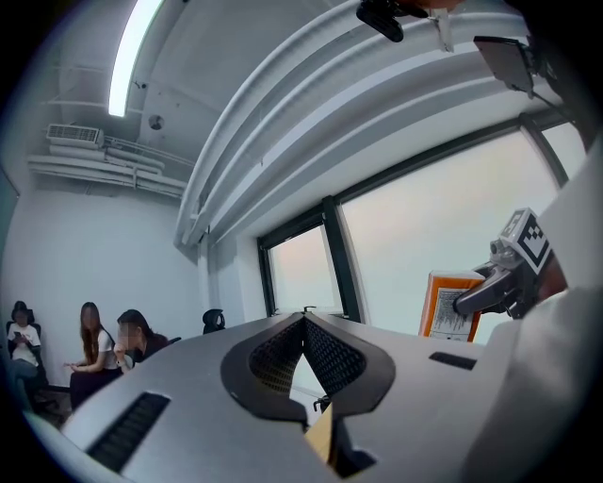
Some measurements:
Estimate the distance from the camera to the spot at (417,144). about 59.0 cm
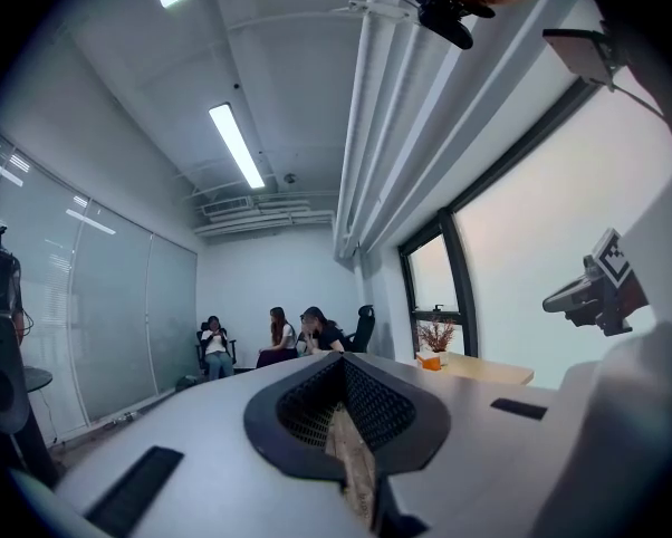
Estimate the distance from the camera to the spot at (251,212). about 273.8 cm
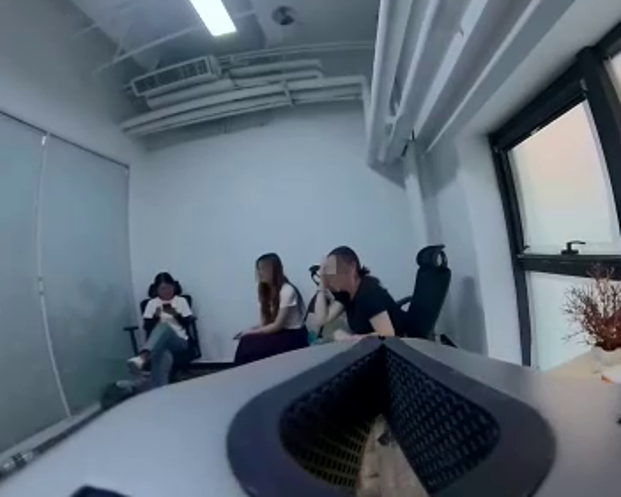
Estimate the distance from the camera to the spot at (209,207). about 292.8 cm
